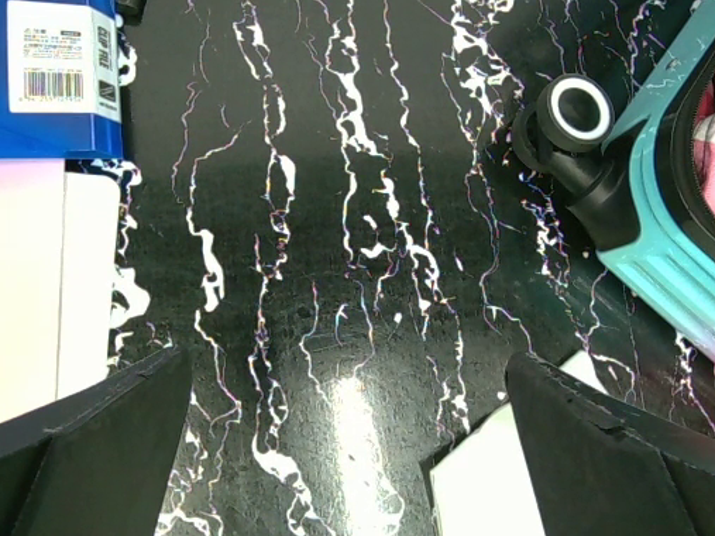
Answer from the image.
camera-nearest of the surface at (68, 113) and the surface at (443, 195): The surface at (68, 113)
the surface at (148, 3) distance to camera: 37.3 cm
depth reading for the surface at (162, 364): 12.6 cm
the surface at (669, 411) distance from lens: 40.2 cm
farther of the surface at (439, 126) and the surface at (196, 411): The surface at (439, 126)
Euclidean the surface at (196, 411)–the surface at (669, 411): 33.8 cm
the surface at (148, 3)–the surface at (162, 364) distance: 33.1 cm
